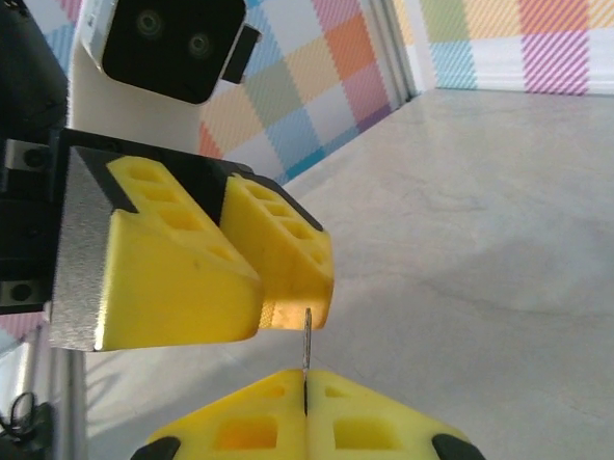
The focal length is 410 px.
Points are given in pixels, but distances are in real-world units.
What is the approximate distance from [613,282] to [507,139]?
0.863ft

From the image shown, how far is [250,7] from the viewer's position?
645 mm

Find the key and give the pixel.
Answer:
(305,347)

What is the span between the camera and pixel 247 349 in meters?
0.409

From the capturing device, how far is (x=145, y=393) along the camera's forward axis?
16.42 inches

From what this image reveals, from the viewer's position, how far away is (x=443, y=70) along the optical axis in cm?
72.0

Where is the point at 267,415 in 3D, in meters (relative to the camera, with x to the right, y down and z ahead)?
(-0.007, 0.033, 0.070)

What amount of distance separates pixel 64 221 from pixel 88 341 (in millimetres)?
34

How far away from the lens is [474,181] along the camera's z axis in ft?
1.574

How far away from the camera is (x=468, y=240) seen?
0.409 metres

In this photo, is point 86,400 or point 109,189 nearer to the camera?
point 109,189

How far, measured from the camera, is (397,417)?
0.069m

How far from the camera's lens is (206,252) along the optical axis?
9.4 centimetres

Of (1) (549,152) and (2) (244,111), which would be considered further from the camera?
(2) (244,111)

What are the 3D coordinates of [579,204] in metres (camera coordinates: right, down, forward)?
(0.256, -0.024, 0.387)

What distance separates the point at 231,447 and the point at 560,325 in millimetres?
304

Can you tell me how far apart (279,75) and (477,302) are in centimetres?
51.9
